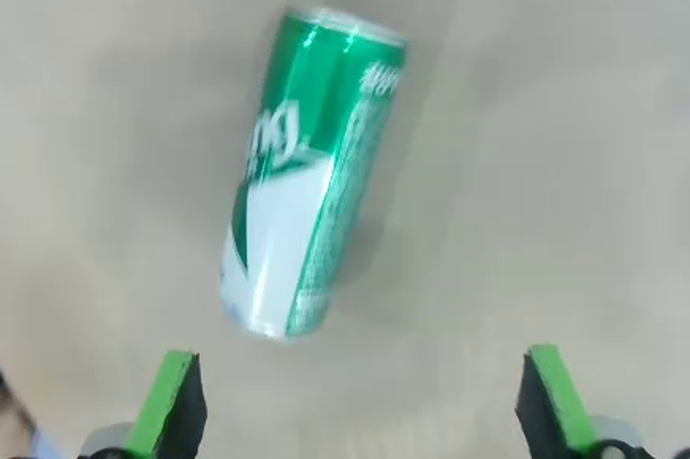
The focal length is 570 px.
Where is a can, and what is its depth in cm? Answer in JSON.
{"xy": [337, 62], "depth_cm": 20.2}
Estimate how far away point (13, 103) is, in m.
0.29
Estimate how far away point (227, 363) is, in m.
0.30
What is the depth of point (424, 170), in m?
0.25
